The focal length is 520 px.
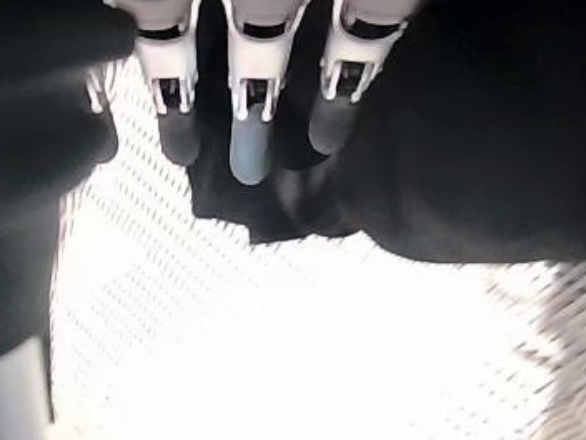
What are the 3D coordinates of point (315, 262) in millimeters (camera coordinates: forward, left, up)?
(278, -11, -22)

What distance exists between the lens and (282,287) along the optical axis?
28.5cm

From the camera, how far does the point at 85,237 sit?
1.050ft

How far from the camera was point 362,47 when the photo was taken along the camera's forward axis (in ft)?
0.430

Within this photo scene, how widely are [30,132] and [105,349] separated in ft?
0.961

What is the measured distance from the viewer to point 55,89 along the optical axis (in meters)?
0.060

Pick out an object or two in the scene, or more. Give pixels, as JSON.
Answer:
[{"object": "black cloth", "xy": [511, 114]}]

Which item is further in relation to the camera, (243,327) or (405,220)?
(243,327)

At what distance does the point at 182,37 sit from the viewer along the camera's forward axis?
0.129 m

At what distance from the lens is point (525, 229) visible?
19.0cm

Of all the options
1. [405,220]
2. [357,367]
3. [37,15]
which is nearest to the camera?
[37,15]

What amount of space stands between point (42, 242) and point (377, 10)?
0.273 feet

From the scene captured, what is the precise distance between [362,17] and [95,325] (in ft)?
0.883

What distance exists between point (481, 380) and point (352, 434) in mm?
69

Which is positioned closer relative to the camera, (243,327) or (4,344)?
(4,344)

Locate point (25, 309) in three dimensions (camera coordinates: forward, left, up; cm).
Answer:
(6.7, 3.7, -1.2)

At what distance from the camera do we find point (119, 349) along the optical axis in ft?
1.044

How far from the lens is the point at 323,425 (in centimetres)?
28.1
